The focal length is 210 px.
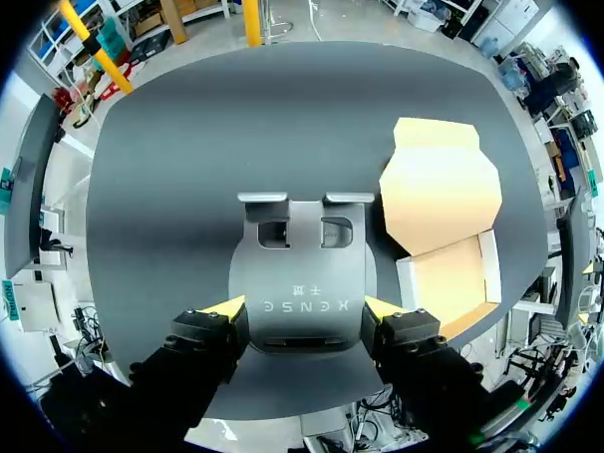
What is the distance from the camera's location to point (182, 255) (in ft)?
0.859

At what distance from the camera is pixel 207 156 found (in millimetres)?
281

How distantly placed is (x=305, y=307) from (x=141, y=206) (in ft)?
1.054

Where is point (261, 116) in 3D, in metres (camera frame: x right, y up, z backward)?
(-0.064, 0.172, -0.293)

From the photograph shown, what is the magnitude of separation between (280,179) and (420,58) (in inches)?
19.31

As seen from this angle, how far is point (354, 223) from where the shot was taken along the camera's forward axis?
0.096 m

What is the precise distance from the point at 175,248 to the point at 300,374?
0.253 meters

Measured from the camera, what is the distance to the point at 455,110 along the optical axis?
0.322m

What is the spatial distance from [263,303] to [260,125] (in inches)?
10.95

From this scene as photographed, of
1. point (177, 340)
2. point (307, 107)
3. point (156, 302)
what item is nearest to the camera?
point (177, 340)

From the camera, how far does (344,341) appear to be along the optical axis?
3.87 inches

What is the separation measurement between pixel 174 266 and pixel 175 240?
37 millimetres

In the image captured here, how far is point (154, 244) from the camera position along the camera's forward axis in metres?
0.261

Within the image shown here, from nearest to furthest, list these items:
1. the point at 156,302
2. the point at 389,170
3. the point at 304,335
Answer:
the point at 304,335
the point at 389,170
the point at 156,302

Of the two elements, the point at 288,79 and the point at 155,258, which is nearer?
the point at 155,258

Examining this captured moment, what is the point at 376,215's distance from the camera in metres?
0.281

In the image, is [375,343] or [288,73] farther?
[288,73]

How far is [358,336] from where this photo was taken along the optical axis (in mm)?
98

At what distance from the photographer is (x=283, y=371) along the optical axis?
0.814 feet

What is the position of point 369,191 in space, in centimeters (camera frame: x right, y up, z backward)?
(9.5, 5.0, -28.5)

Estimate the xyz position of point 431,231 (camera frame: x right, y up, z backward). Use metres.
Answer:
(0.163, -0.008, -0.230)

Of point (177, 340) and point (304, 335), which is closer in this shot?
point (177, 340)

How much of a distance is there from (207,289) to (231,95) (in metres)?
0.314
